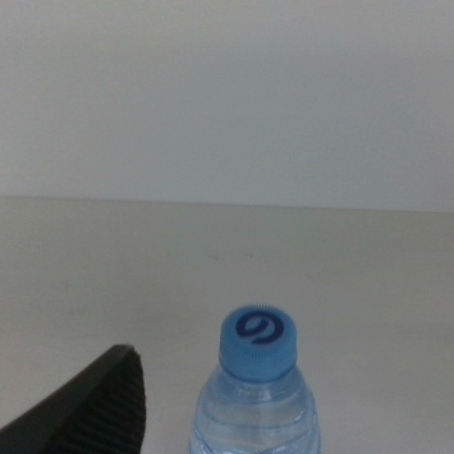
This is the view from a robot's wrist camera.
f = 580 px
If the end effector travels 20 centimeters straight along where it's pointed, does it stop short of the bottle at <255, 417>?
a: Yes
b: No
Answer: b
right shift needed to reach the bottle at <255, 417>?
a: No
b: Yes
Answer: a
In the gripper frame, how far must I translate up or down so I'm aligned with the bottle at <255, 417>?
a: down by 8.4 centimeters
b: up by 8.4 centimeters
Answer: a
